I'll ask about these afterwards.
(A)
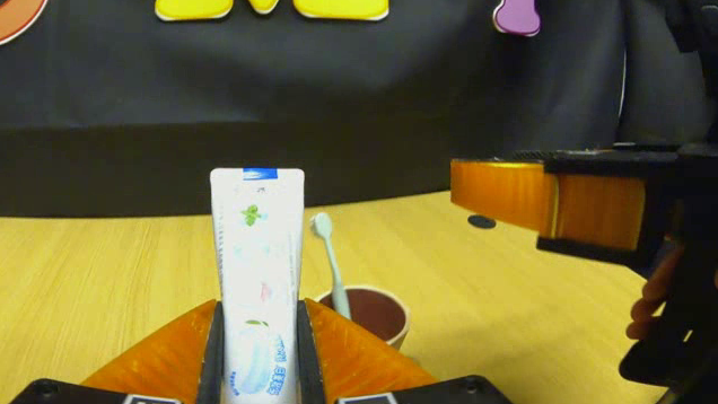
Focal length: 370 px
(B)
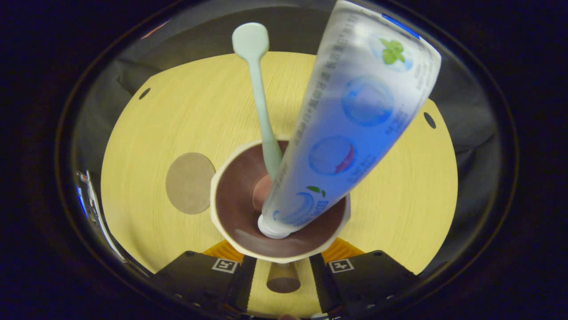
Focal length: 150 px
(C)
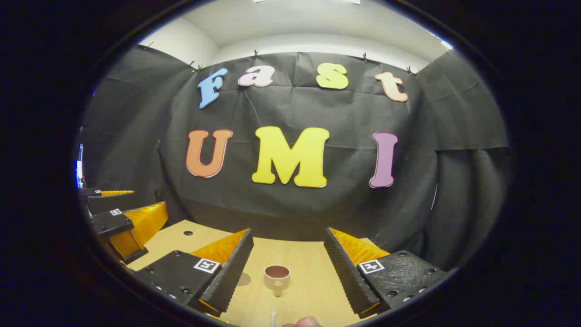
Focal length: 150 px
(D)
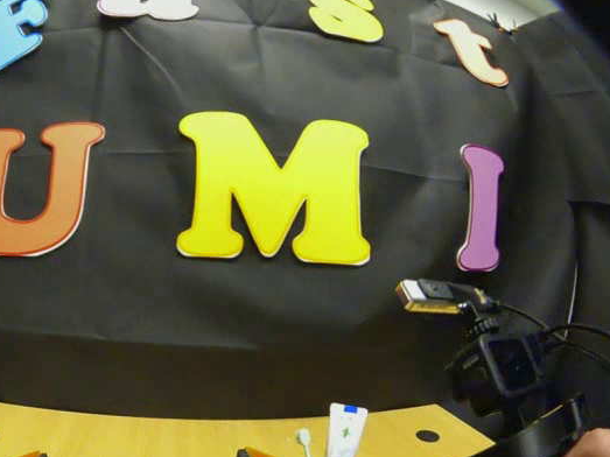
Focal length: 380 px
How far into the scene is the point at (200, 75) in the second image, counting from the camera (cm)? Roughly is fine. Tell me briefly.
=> Around 22 centimeters.
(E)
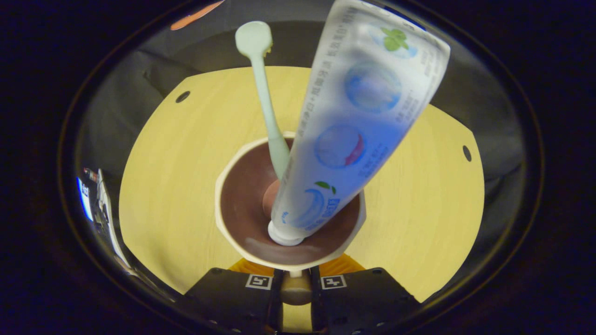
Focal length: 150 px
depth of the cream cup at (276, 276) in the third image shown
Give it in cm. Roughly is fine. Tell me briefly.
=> 33 centimeters, roughly.
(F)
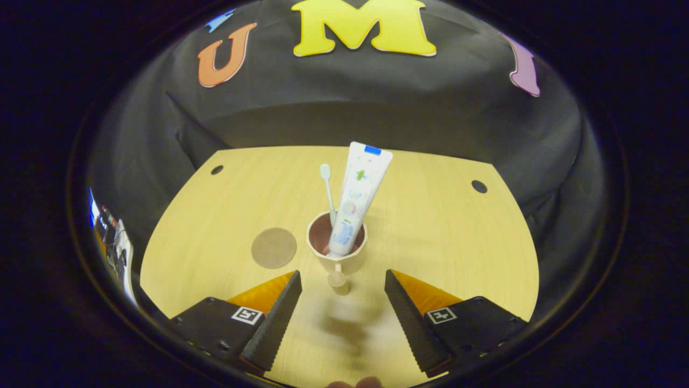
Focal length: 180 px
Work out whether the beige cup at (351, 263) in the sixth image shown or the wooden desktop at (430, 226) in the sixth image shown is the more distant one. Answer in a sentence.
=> That's the wooden desktop.
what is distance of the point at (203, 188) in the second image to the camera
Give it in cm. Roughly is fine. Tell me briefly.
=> About 16 centimeters.
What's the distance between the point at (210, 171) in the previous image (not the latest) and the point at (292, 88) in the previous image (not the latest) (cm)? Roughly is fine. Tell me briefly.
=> About 24 centimeters.
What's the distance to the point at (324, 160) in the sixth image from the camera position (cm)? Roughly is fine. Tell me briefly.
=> 47 centimeters or so.
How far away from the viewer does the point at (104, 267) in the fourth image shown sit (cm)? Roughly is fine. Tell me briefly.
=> 51 centimeters or so.
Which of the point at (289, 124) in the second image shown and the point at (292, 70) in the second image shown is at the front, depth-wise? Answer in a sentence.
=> The point at (289, 124) in the second image shown is the nearer one.
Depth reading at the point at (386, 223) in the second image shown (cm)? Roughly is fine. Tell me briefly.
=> Around 16 centimeters.
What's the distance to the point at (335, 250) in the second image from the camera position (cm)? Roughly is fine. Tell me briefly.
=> About 8 centimeters.
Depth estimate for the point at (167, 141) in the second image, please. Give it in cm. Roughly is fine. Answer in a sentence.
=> The depth is 18 centimeters.
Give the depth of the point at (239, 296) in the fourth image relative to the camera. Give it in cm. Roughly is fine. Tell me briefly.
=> Roughly 57 centimeters from the viewpoint.
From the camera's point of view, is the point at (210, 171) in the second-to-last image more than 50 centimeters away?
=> No.
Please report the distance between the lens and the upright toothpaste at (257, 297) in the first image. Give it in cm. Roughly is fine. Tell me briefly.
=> Approximately 13 centimeters.
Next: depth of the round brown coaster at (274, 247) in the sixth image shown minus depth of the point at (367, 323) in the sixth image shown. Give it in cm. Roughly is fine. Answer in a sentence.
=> The round brown coaster at (274, 247) in the sixth image shown sits 9 centimeters further back.
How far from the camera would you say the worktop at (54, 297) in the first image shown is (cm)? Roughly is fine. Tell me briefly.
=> Close to 27 centimeters.
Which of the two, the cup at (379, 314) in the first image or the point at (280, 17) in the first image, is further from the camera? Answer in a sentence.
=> It would be the point at (280, 17) in the first image.
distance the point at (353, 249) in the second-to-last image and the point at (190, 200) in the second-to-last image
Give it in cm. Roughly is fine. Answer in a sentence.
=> That's roughly 27 centimeters.
